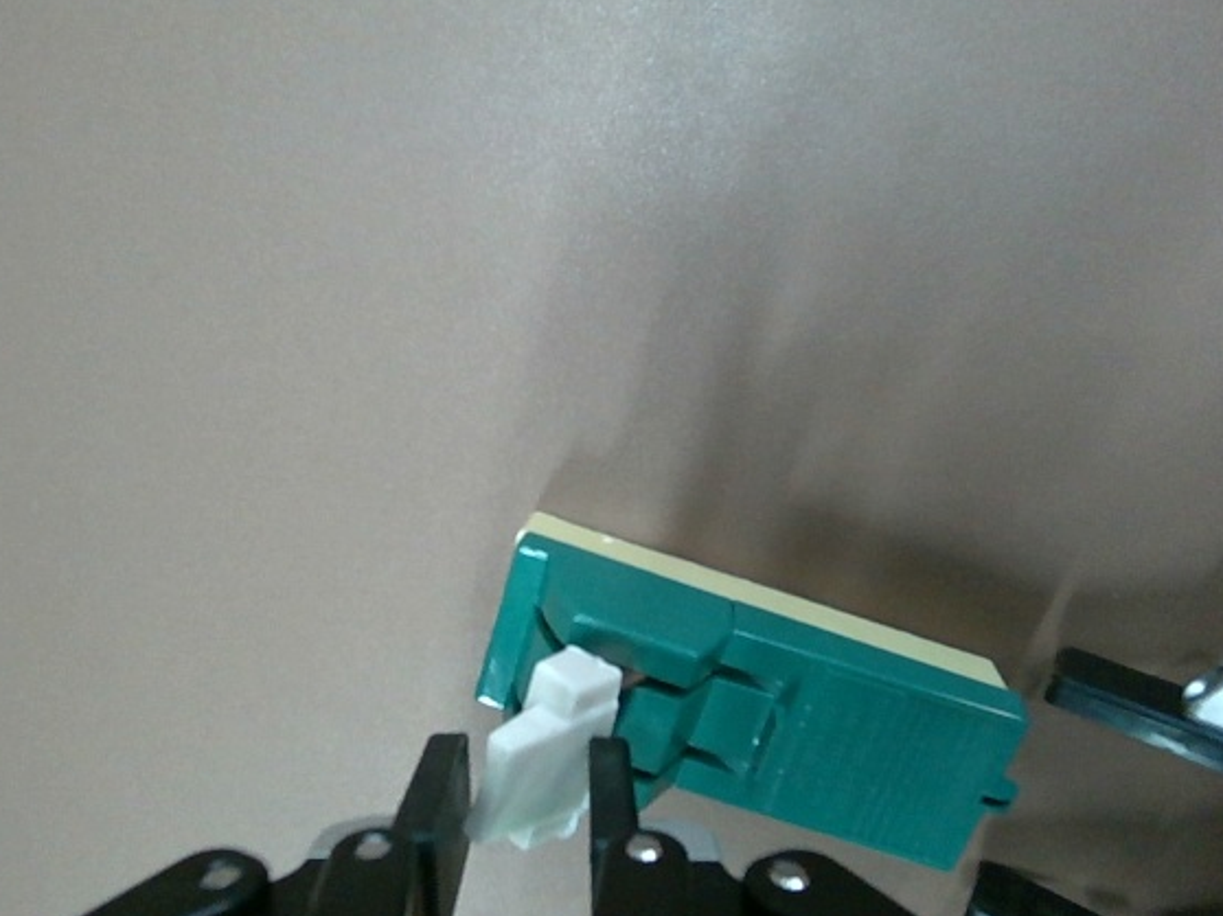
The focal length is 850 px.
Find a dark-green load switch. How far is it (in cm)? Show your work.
Pixel: (798, 711)
Edge pixels: (496, 626), (1013, 796)
Size in the image = √((1013 − 496)² + (796 − 626)²) = 544 px
True size ≈ 12.1 cm
Distance = focal length × true size / size in the image = 850 × 12.1 / 544 = 18.9 cm
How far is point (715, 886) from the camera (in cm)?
11.6
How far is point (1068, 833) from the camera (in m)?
0.215
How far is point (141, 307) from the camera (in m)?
0.218
